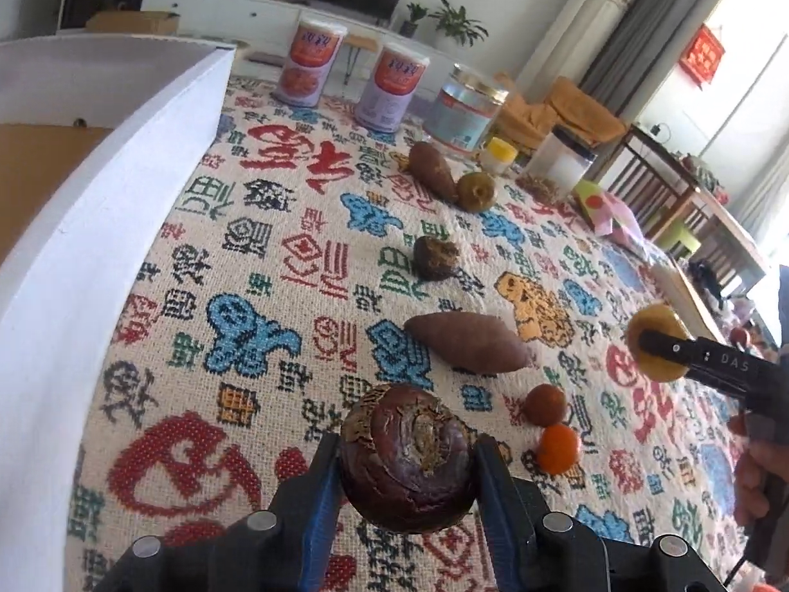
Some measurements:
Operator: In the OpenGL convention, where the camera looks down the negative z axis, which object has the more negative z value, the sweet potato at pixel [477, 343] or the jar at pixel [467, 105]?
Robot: The jar.
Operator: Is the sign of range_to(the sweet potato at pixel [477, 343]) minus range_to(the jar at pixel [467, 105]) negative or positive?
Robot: Negative.
